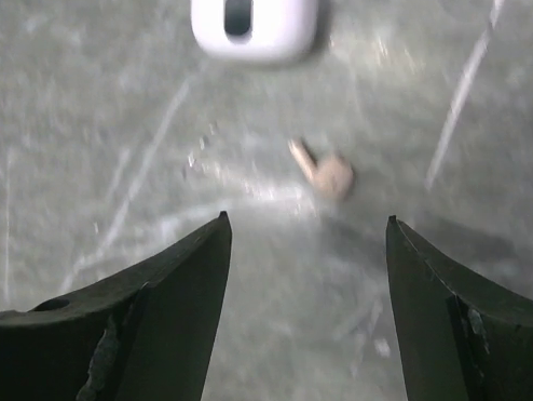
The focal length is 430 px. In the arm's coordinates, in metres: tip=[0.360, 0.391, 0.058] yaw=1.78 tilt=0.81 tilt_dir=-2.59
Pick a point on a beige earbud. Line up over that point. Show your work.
Beige earbud: pixel (331, 175)
Spot straight below the gripper: (341, 207)
Offset right in the picture: about -0.004 m
Offset up in the picture: about 0.014 m
Picture right, in the arm's axes = (cos(yaw), sin(yaw)) = (cos(1.78), sin(1.78)) = (-0.208, 0.978)
Picture up, in the arm's axes = (-sin(yaw), cos(yaw)) = (-0.978, -0.208)
Move = offset right * picture right + offset up * picture up = -0.004 * (-0.208, 0.978) + 0.014 * (-0.978, -0.208) = (-0.013, -0.007) m
New position = tip + move = (0.360, 0.391) + (-0.013, -0.007) = (0.347, 0.384) m
Length of the move = sqrt((-0.013)^2 + (-0.007)^2) = 0.015 m
Lined up before moving (within 0.02 m)? 0.015 < 0.02, so yes
